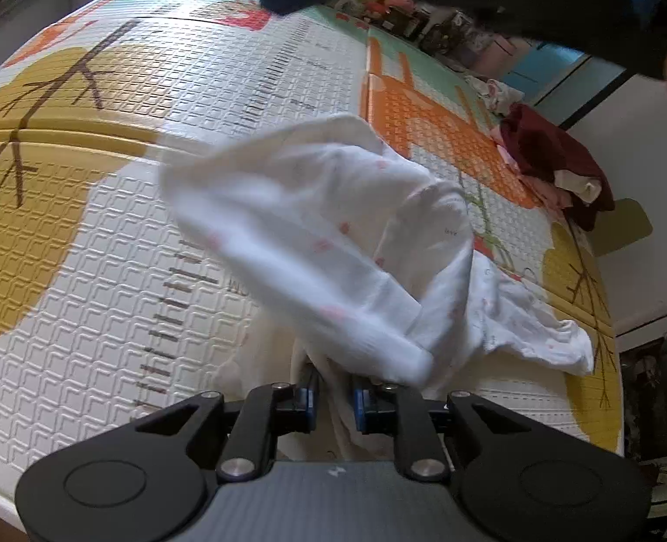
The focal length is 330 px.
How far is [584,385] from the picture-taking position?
34.1cm

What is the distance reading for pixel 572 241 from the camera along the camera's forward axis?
503 mm

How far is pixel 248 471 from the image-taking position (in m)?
0.054

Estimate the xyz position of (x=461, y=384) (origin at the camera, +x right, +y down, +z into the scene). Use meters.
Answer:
(0.108, 0.094, 0.248)

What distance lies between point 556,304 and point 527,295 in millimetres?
103

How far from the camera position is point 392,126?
0.373 meters

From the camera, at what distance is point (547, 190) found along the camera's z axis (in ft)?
1.583

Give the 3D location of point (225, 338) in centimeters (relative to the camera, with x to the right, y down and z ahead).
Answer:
(-6.7, 4.1, 19.2)

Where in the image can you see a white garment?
[316,228]

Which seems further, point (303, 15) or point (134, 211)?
point (303, 15)

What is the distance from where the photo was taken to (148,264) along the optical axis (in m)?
0.190

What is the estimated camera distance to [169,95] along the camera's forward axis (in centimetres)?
26.1

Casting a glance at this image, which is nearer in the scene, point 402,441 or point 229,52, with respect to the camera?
point 402,441

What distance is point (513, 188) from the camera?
458 mm

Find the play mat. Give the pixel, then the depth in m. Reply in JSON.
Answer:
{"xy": [94, 268], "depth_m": 0.173}

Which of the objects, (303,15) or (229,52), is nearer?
(229,52)

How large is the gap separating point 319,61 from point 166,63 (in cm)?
20.4

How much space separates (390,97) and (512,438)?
45.1cm

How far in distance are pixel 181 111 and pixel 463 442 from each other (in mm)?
322
